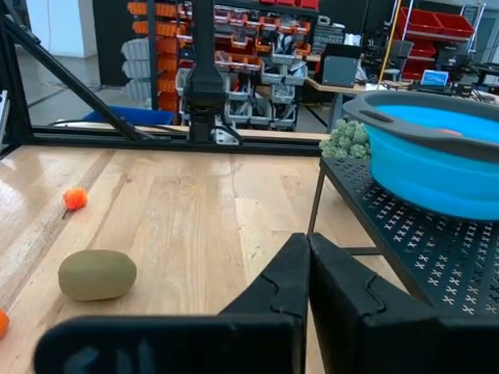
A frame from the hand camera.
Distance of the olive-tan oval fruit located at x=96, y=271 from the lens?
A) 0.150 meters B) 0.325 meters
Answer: B)
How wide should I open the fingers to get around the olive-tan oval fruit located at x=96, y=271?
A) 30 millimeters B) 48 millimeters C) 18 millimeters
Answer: B)
